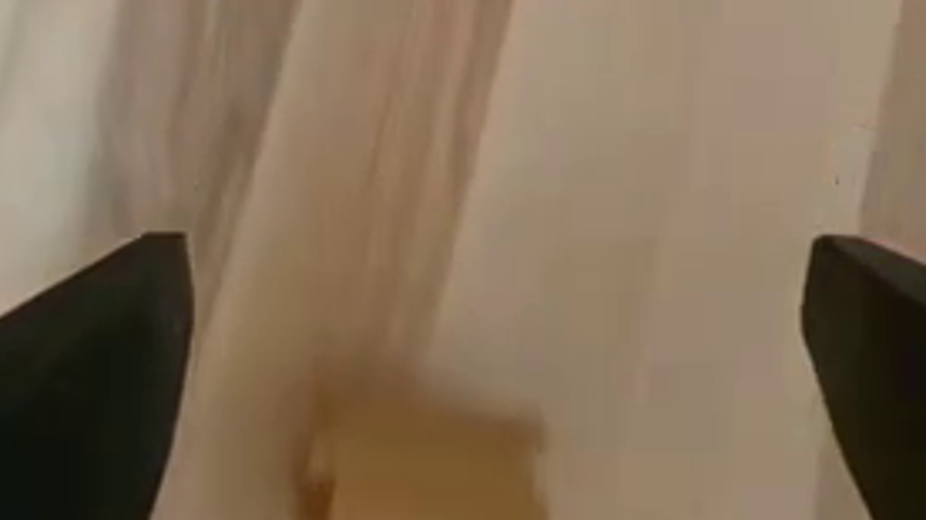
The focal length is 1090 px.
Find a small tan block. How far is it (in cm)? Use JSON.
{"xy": [427, 488], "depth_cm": 19.7}
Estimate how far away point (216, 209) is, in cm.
21.9
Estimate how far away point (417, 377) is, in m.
0.223
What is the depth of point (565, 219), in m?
0.230
